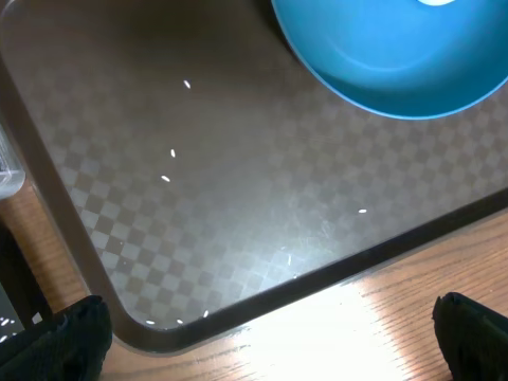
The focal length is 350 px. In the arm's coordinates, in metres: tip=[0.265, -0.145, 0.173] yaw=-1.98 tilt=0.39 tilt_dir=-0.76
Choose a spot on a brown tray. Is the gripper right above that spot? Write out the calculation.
Brown tray: at (215, 232)
Going straight down, the gripper lands at: (237, 213)
Error right in the image ≈ -0.017 m
Error up in the image ≈ -0.015 m
Image right, in the arm's axes = (cos(yaw), sin(yaw)) = (cos(-1.98), sin(-1.98)) = (-0.398, -0.917)
Image up, in the arm's axes = (-sin(yaw), cos(yaw)) = (0.917, -0.398)
Move = error right × image right + error up × image up = -0.017 × (-0.398, -0.917) + (-0.015) × (0.917, -0.398) = (-0.007, 0.022) m
Target = tip + move = (0.265, -0.145) + (-0.007, 0.022) = (0.258, -0.123) m
Distance to move = √((-0.007)² + 0.022²) = 0.023 m
Lined up (within 0.02 m)? 0.023 ≥ 0.02, so no
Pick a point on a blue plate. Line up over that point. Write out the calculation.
Blue plate: at (414, 58)
Going straight down, the gripper lands at: (237, 213)
Error right in the image ≈ 0.141 m
Error up in the image ≈ 0.127 m
Image right, in the arm's axes = (cos(yaw), sin(yaw)) = (cos(-1.98), sin(-1.98)) = (-0.398, -0.917)
Image up, in the arm's axes = (-sin(yaw), cos(yaw)) = (0.917, -0.398)
Move = error right × image right + error up × image up = 0.141 × (-0.398, -0.917) + 0.127 × (0.917, -0.398) = (0.060, -0.180) m
Target = tip + move = (0.265, -0.145) + (0.060, -0.180) = (0.325, -0.325) m
Distance to move = √(0.060² + (-0.180)²) = 0.190 m
Lined up already (within 0.02 m)? 0.190 ≥ 0.02, so no
